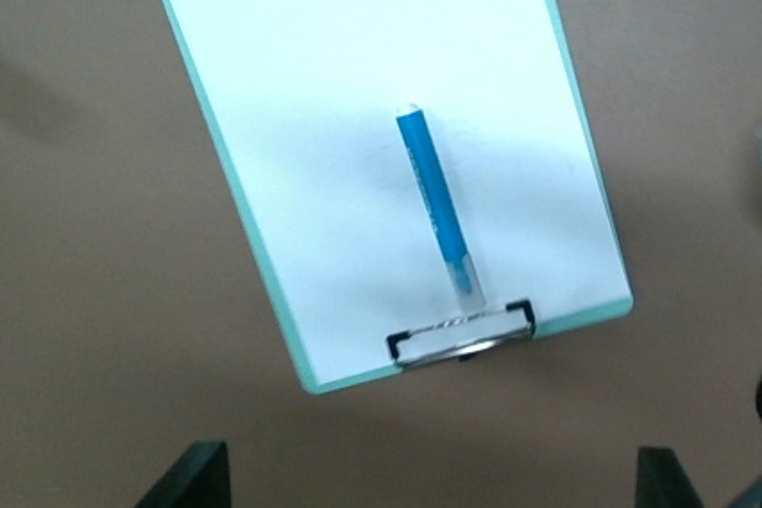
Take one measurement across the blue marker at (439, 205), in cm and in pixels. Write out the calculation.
True span ≈ 13.3 cm
Edge pixels: (407, 108), (474, 310)
Span in pixels = sqrt((474 - 407)^2 + (310 - 108)^2) = 213 px
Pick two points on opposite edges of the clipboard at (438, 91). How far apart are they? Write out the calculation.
True span ≈ 22.1 cm
Edge pixels: (219, 153), (568, 55)
Span in pixels = sqrt((568 - 219)^2 + (153 - 55)^2) = 362 px
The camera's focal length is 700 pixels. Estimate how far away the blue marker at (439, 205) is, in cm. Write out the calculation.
Distance from the camera = focal length * true span / span in pixels = 700 * 13.3 / 213 = 43.7 cm
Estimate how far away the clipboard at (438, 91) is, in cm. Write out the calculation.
Distance from the camera = focal length * true span / span in pixels = 700 * 22.1 / 362 = 42.7 cm
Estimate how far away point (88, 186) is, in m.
0.434
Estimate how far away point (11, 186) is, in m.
0.435
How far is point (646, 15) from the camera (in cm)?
40.4
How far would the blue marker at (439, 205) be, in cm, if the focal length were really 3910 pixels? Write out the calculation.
Distance from the camera = focal length * true span / span in pixels = 3910 * 13.3 / 213 = 244.1 cm
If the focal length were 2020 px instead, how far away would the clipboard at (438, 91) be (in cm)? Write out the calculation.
Distance from the camera = focal length * true span / span in pixels = 2020 * 22.1 / 362 = 123.3 cm
